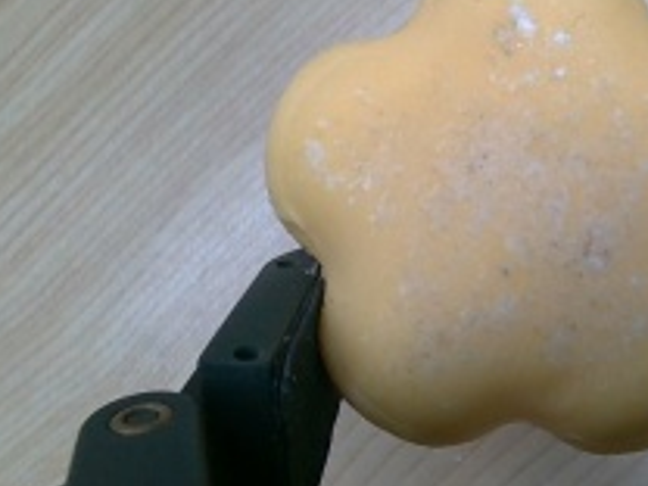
- Estimate the real-world distance between the spot at pixel (403, 253) and the spot at pixel (281, 372). I need it in mm. A rough figure will do. Use a full sentence.
- As the crow flies, the spot at pixel (403, 253) to the spot at pixel (281, 372) is 18 millimetres.
- which of the spot at pixel (468, 471) and the spot at pixel (403, 253) does the camera see from farther away
Use a full sentence.
- Of the spot at pixel (468, 471) and the spot at pixel (403, 253), the camera is farther from the spot at pixel (468, 471).
- Find the depth of the spot at pixel (176, 216). I need it in mm. A rough figure will do. Use a full sentence.
- In this image, the depth of the spot at pixel (176, 216) is roughly 158 millimetres.
